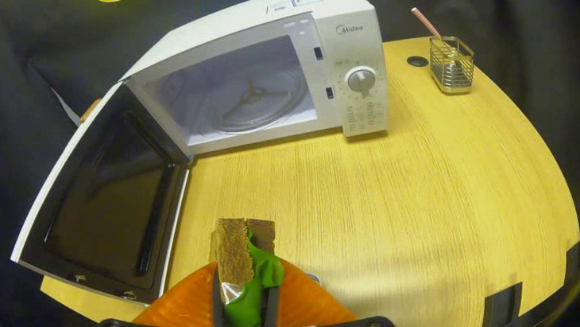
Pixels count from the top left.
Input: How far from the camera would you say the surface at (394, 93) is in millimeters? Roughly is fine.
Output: 481 millimeters
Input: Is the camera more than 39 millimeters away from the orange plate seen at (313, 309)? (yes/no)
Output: Yes
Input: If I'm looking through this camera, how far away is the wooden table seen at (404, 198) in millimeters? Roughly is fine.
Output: 337 millimeters
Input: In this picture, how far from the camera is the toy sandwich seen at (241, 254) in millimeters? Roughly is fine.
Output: 116 millimeters
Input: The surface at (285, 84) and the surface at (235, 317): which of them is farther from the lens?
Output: The surface at (285, 84)
